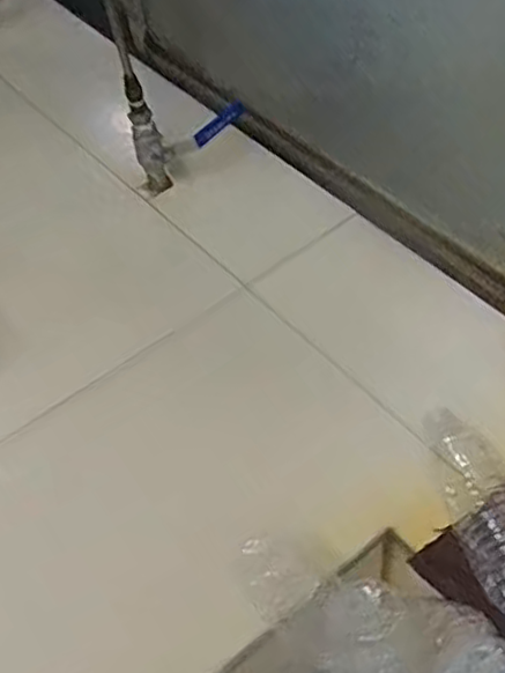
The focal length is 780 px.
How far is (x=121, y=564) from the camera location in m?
0.783

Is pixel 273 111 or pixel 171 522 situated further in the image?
pixel 273 111

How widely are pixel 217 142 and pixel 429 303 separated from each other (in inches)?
12.37

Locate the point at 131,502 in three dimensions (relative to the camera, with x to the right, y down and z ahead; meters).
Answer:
(-0.116, 0.159, 0.764)

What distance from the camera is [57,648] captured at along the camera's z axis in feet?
2.624

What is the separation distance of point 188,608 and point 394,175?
21.25 inches

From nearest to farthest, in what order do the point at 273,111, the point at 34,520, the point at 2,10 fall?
the point at 34,520 → the point at 273,111 → the point at 2,10

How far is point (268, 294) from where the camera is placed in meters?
0.817

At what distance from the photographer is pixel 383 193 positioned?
0.929 m

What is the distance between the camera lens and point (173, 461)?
0.769 metres

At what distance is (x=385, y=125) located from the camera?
0.877m

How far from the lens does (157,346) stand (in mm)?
782

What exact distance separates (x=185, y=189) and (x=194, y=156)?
0.047 metres

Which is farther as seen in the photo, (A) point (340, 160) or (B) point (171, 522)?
(A) point (340, 160)

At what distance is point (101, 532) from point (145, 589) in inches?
3.16

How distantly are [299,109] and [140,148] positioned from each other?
183 mm

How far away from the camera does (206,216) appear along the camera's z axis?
974 millimetres

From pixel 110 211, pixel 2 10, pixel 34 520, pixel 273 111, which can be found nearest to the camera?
pixel 34 520

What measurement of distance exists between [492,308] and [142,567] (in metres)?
0.430

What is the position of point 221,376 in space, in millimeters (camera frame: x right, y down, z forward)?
(-30, 39, 782)

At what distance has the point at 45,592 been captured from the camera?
78.4 cm

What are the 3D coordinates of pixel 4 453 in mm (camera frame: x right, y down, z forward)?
(-227, 107, 736)

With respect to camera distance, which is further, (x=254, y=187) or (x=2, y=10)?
(x=2, y=10)
